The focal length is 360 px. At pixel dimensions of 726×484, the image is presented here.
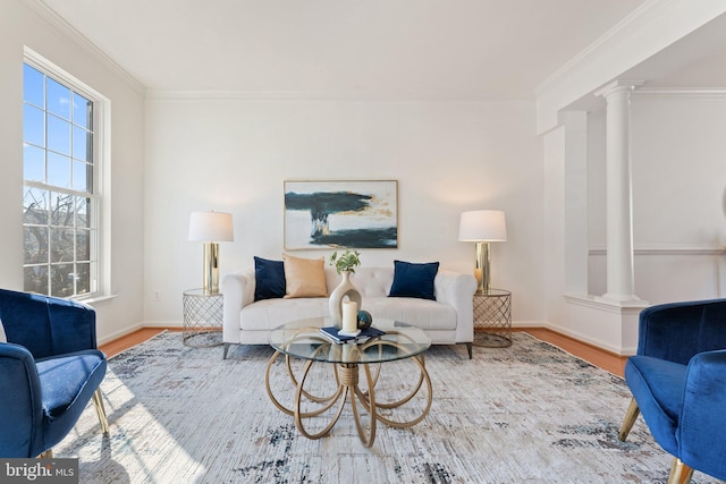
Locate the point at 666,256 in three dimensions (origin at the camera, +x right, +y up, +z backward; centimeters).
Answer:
(340, -17, -408)

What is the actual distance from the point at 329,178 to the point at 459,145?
154 centimetres

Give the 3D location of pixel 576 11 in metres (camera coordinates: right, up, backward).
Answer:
(1.59, 1.71, -2.70)

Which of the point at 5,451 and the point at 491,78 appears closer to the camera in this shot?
the point at 5,451

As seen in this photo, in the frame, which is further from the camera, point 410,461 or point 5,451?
point 410,461

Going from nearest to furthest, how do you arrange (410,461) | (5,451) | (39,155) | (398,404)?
(5,451) → (410,461) → (398,404) → (39,155)

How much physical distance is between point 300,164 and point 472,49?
209cm

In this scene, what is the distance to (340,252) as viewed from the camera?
4.09 metres

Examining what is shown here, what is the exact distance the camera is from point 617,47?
3006 millimetres

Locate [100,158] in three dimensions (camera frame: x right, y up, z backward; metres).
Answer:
(-2.55, 0.82, -3.54)

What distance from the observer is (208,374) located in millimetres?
2639

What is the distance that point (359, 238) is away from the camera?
4.11 meters

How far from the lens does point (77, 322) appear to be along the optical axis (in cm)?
186

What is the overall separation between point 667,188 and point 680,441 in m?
3.94

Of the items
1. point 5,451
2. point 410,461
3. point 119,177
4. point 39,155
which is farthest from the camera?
point 119,177

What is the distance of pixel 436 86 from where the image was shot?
13.1 feet

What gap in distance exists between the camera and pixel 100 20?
2.83 meters

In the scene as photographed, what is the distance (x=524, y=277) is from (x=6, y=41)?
16.0 ft

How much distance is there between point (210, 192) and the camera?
4109 mm

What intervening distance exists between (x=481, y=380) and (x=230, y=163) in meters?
3.36

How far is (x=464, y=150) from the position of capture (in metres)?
4.16

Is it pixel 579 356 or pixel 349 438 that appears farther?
pixel 579 356

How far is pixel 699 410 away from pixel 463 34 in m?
2.88
